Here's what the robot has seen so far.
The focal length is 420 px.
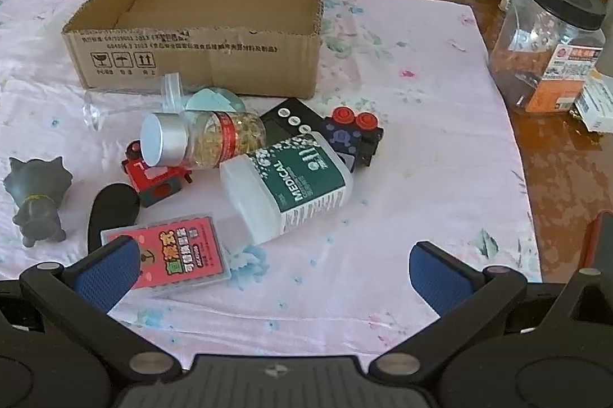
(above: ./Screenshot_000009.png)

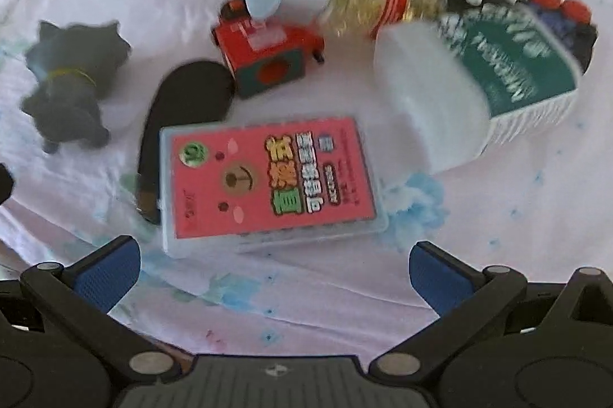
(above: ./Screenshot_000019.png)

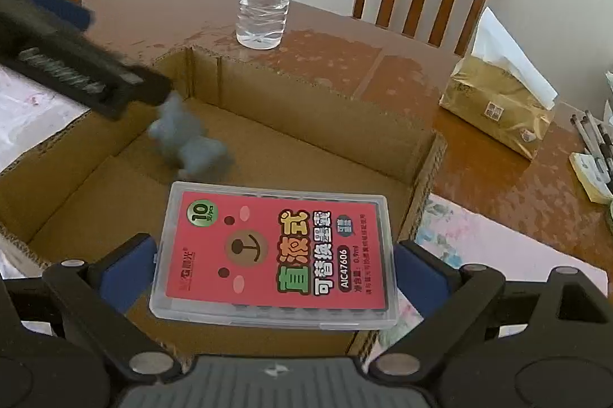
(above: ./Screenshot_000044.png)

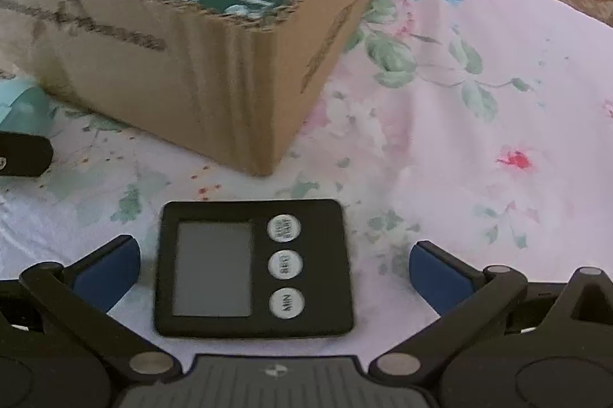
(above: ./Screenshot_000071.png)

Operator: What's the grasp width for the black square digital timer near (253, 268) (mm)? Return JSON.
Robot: {"result_mm": 68}
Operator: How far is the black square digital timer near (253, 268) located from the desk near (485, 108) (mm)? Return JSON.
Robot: {"result_mm": 141}
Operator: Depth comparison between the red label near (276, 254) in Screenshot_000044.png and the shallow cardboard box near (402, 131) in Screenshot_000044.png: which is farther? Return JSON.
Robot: {"result": "shallow cardboard box"}
